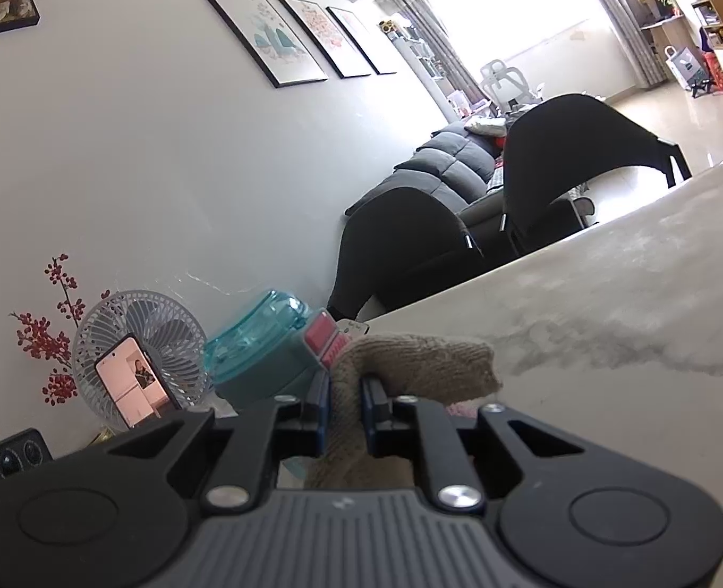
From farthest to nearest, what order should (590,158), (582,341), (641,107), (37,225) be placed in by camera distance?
(641,107) → (590,158) → (37,225) → (582,341)

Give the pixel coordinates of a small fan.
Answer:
(145, 343)

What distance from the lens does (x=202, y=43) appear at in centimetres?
116.3

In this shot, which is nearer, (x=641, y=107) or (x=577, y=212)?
(x=577, y=212)

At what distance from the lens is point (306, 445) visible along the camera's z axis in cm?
8.5

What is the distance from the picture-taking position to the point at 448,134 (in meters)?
2.773

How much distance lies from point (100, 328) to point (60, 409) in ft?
0.766

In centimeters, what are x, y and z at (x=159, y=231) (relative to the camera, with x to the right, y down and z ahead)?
(-48.6, -15.2, 86.0)

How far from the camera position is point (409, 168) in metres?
2.088

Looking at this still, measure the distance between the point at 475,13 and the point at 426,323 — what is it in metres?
4.369

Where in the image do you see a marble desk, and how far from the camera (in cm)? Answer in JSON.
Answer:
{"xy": [634, 301], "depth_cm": 25.8}

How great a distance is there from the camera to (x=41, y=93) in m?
0.622

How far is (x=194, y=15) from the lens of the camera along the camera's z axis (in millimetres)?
1166

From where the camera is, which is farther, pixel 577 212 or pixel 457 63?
pixel 457 63

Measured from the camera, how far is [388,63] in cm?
292.1

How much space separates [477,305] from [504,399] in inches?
6.32

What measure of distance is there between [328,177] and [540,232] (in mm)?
888

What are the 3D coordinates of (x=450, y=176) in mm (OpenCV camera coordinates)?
(479, -625, 2026)

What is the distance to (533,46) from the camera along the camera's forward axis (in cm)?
333.1

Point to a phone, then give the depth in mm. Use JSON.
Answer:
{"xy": [132, 380], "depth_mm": 337}
